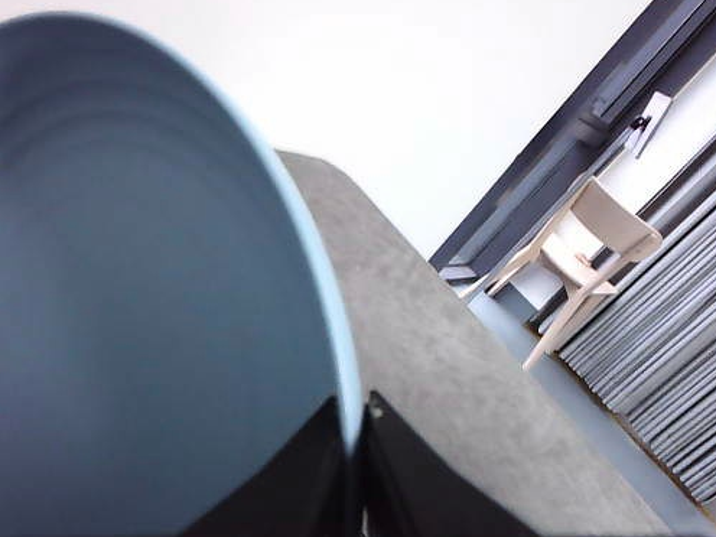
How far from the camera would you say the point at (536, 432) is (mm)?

around 718 mm

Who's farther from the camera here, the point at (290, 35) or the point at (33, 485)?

the point at (290, 35)

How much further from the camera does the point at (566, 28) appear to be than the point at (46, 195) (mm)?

around 992 mm

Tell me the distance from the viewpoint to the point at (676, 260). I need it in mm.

around 2782 mm

